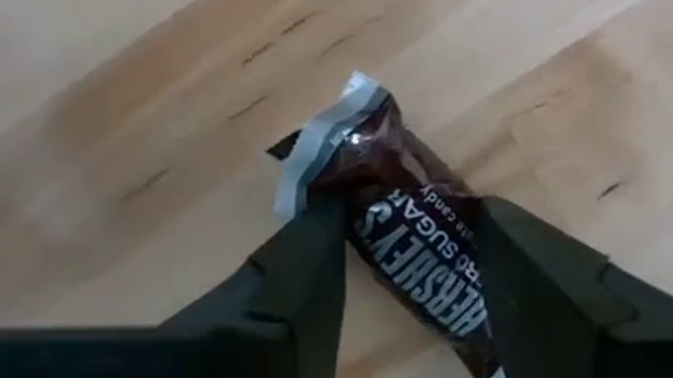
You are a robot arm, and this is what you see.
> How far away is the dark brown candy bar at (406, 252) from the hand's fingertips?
Looks like 1.6 centimetres.
